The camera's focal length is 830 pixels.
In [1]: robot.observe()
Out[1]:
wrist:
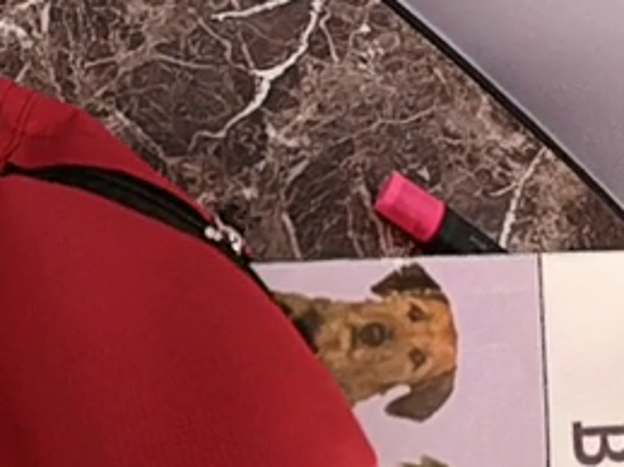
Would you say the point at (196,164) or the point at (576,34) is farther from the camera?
The point at (576,34)
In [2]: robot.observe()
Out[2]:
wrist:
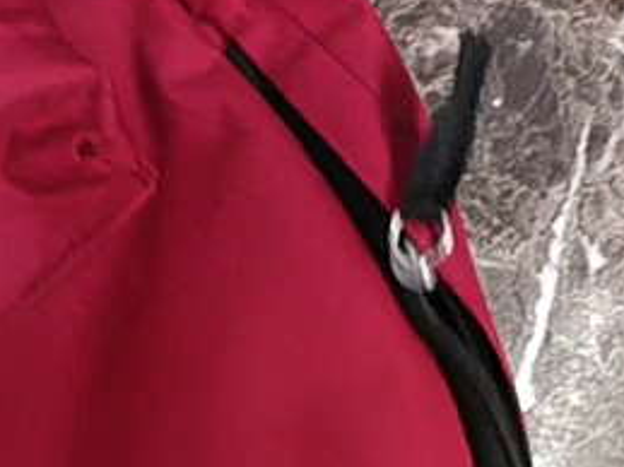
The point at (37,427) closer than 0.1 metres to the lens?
No
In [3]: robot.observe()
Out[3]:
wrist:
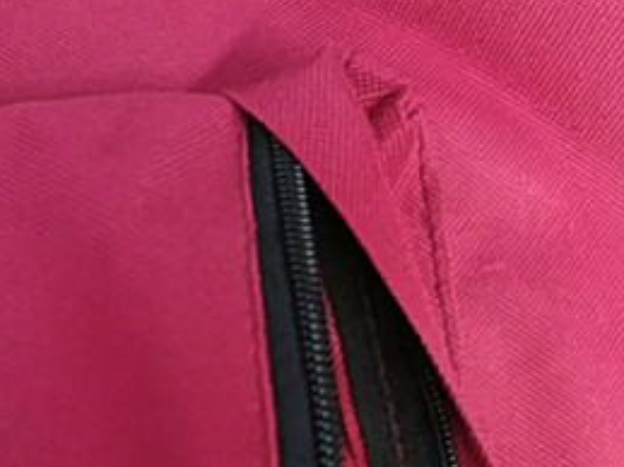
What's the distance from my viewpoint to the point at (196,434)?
0.12 metres
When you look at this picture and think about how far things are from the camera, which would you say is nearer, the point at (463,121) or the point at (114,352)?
The point at (114,352)
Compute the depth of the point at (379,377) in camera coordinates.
0.14 metres
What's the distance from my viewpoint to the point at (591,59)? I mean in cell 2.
0.28 metres
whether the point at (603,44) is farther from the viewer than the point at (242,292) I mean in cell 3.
Yes
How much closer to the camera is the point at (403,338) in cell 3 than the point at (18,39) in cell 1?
0.25 metres
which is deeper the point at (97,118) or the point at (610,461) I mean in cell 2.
The point at (610,461)
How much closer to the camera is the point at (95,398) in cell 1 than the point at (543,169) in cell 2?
0.14 metres
